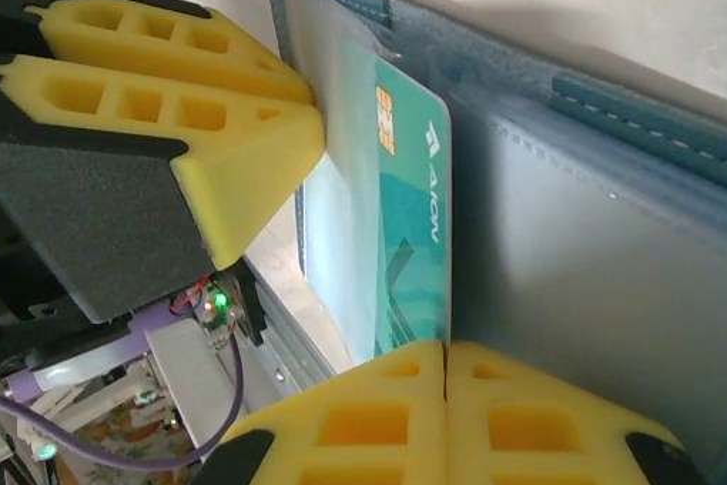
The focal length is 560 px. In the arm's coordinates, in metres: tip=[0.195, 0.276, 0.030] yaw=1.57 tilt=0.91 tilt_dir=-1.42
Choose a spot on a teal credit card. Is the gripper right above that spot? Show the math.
Teal credit card: at (412, 117)
Spot straight below the gripper: (497, 336)
Gap right in the image ≈ -0.017 m
Gap up in the image ≈ 0.039 m
Image right, in the arm's axes = (cos(yaw), sin(yaw)) = (cos(1.57), sin(1.57)) = (0.001, 1.000)
Image up, in the arm's axes = (-sin(yaw), cos(yaw)) = (-1.000, 0.001)
Move = gap right × image right + gap up × image up = -0.017 × (0.001, 1.000) + 0.039 × (-1.000, 0.001) = (-0.039, -0.017) m
New position = tip + move = (0.195, 0.276) + (-0.039, -0.017) = (0.156, 0.259) m
Length of the move = √((-0.039)² + (-0.017)²) = 0.043 m
Lined up (within 0.02 m)? 0.043 ≥ 0.02, so no
